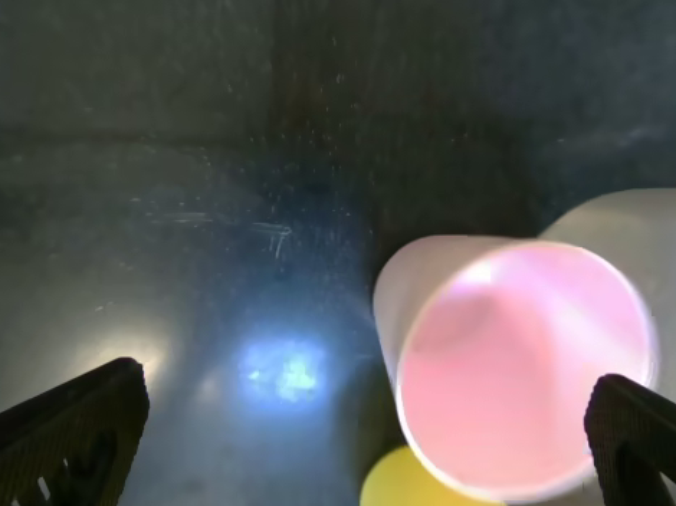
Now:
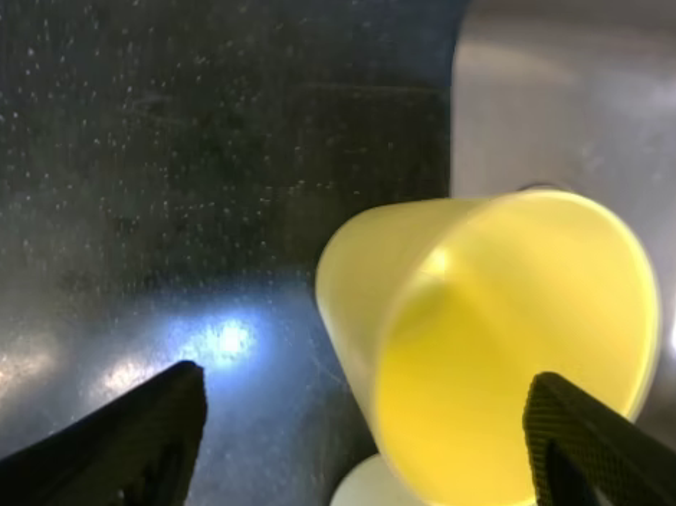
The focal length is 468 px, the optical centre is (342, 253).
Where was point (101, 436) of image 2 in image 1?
on the gripper
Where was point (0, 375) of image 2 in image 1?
out of view
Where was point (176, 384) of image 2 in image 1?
on the gripper
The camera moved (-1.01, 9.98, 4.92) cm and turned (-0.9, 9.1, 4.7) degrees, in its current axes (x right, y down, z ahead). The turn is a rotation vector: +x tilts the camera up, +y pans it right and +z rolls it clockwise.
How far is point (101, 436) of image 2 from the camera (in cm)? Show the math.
Match in image 1: it moves with the camera, so can't triangulate
Depth by eye ≈ 6.5 cm
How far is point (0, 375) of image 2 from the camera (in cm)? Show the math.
Match in image 1: out of view, so can't triangulate
Depth by eye ≈ 14.0 cm
